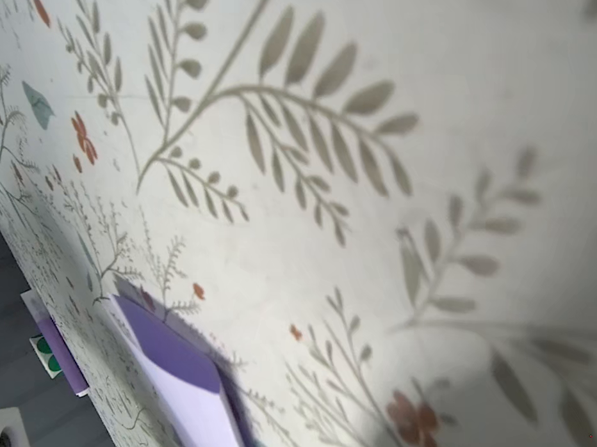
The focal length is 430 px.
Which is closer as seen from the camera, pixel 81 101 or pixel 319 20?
pixel 319 20

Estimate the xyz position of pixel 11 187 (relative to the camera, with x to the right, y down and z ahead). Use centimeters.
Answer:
(-20.6, -2.2, 35.7)

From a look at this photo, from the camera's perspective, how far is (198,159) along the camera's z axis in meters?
0.104

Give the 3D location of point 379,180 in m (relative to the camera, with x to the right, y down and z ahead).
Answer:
(0.012, -0.006, 0.062)

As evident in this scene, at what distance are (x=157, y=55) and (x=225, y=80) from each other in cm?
2.6

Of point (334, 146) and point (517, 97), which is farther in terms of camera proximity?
point (334, 146)

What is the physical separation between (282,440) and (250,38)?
10.6cm

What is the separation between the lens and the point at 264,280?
100 millimetres

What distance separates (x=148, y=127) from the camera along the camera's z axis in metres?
0.118

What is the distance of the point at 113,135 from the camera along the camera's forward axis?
142 millimetres

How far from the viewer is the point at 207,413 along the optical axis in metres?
0.164

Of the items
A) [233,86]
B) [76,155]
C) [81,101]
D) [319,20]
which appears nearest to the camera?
[319,20]

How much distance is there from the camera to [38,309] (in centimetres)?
55.6

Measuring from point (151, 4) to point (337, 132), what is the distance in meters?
0.053

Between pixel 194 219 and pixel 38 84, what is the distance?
0.106 metres

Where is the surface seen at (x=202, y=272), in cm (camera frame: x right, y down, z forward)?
(-2.6, 1.3, 12.8)

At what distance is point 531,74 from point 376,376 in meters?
0.056

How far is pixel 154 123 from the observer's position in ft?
0.376

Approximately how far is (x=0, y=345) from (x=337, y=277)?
0.680 meters

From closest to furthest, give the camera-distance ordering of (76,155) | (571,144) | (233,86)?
(571,144), (233,86), (76,155)

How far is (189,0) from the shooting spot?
0.084 meters

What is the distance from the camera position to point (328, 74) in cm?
6.3
